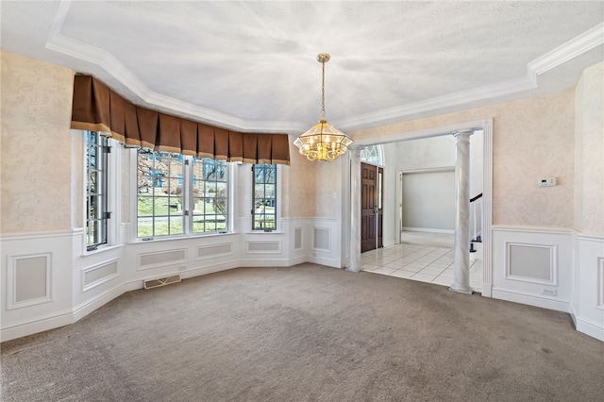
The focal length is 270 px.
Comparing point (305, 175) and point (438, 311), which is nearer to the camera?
point (438, 311)

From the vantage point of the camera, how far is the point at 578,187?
3008 millimetres

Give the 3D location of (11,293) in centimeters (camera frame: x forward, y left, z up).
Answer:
(251, 266, -84)

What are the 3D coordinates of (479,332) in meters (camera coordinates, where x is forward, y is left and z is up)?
(2.65, -1.72, -1.27)

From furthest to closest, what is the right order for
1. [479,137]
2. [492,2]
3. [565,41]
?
[479,137] → [565,41] → [492,2]

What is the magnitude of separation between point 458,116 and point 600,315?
2736 millimetres

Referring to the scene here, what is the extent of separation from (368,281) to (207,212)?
118 inches

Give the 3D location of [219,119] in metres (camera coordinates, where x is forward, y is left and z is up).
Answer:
(4.48, 1.35, 1.34)

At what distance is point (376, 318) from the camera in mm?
2961

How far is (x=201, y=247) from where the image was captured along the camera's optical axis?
4.68m

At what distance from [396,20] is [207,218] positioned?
4.06 metres

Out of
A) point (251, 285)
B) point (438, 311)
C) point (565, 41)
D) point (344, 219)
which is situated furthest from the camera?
point (344, 219)

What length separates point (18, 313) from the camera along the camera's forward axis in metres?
2.54

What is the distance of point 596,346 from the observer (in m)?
2.39

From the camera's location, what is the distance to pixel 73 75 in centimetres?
283

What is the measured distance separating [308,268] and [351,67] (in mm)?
3518

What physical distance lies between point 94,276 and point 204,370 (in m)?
2.09

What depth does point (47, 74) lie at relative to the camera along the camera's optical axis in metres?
2.67

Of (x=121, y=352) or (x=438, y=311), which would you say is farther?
(x=438, y=311)

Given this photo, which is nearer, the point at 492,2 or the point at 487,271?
the point at 492,2

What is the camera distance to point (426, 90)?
3488 millimetres

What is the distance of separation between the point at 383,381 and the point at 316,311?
128 centimetres

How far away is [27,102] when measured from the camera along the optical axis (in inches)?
101
